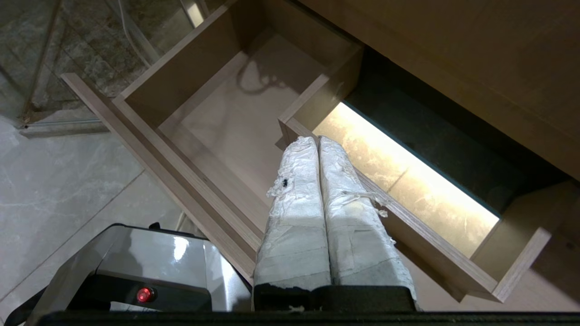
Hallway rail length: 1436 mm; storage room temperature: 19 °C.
quick q: point (108, 189) farther from cam than point (472, 115)? Answer yes or no.
yes
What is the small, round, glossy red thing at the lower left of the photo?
It looks like a red button or indicator light set in a black panel.
Find the depth of the spot seen at (226, 126). [centimetres] Just the number.
64.0
Determine whether point (420, 237) is positioned farther from the camera than point (277, 145). Answer yes or no.
no
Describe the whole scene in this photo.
A camera looks down past two white-wrapped gripper fingers at an open, light wooden drawer with a divided, box-like interior. A bright strip of light shows beside a dark opening on the right, and pale tiles cover the floor on the left. A grey and black device with a red spot on it sits at the lower left.
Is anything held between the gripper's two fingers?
No, the fingers are close together and no object can be seen held between them.
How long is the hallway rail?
The hallway rail is 1436 mm long.
